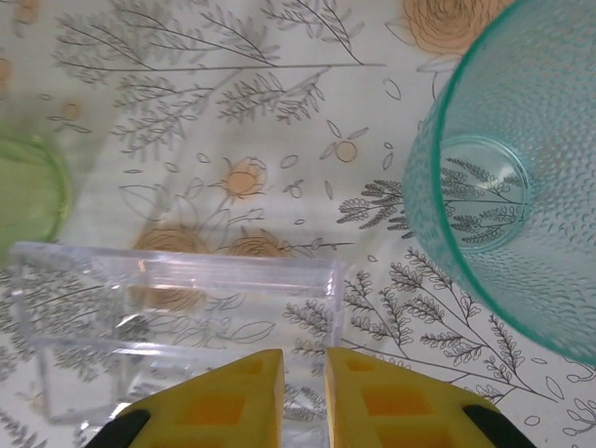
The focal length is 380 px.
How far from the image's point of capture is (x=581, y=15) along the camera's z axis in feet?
0.28

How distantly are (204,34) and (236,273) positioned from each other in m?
0.11

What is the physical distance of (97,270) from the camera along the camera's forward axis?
0.593 feet

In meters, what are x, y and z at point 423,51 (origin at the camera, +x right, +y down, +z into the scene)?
(0.055, -0.076, 0.166)

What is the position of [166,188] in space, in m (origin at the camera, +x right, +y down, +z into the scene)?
(-0.061, -0.016, 0.177)

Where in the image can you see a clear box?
(181, 311)

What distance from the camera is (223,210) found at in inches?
6.88

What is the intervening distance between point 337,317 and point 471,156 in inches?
3.59

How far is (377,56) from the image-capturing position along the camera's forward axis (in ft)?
0.55

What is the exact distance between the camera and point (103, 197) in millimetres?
180

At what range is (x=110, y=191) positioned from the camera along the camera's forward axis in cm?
18.0

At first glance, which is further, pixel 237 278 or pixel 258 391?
pixel 237 278

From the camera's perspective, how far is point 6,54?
183 millimetres

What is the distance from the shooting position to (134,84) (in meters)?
0.18

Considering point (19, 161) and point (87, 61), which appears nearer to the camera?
point (19, 161)

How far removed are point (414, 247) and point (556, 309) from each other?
72 mm

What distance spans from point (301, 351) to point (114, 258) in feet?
0.32
